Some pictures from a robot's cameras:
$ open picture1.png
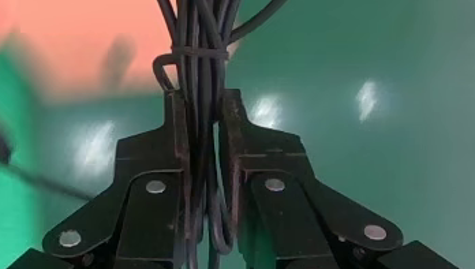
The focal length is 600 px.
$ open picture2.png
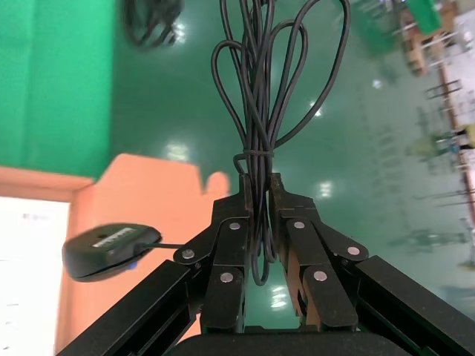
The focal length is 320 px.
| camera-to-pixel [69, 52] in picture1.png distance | 484 mm |
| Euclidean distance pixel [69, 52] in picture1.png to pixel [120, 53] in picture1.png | 55 mm |
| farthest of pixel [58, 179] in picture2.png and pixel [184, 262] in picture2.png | Pixel [58, 179] in picture2.png |
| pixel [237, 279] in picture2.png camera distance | 87 mm |
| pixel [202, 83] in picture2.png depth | 661 mm |
